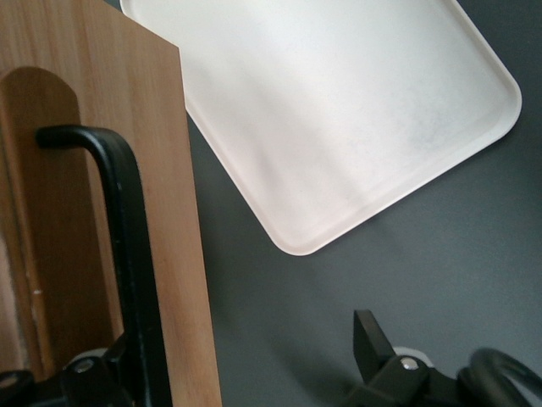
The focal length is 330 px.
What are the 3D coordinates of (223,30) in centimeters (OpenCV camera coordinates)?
(-5.7, -19.0, 35.5)

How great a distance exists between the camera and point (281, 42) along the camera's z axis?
33.9 cm

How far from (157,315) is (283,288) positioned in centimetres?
27.3

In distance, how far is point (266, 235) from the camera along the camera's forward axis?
37.8cm

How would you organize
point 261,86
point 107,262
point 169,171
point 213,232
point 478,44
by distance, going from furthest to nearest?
point 213,232 > point 261,86 > point 478,44 > point 169,171 > point 107,262

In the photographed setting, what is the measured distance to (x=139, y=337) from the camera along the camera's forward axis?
11.1 cm

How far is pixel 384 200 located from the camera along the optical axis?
331 millimetres

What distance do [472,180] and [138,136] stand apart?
0.293 m

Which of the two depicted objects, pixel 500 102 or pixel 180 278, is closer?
pixel 180 278

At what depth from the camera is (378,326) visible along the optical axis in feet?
0.392

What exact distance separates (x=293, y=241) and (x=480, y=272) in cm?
18.9

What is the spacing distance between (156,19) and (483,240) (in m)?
0.426

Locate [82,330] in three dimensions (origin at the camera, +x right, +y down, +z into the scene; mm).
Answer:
(-77, 51, 129)

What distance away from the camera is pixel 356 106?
0.326m

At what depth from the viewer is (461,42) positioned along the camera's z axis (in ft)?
0.960

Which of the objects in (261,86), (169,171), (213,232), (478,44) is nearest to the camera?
(169,171)

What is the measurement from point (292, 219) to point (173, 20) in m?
0.265

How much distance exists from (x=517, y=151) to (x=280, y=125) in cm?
22.5

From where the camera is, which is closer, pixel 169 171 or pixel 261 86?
pixel 169 171

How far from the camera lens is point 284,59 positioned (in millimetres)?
340

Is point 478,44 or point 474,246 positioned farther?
point 474,246

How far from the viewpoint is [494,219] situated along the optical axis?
0.306 metres

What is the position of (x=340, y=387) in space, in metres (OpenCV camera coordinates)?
(0.076, 0.214, 0.376)
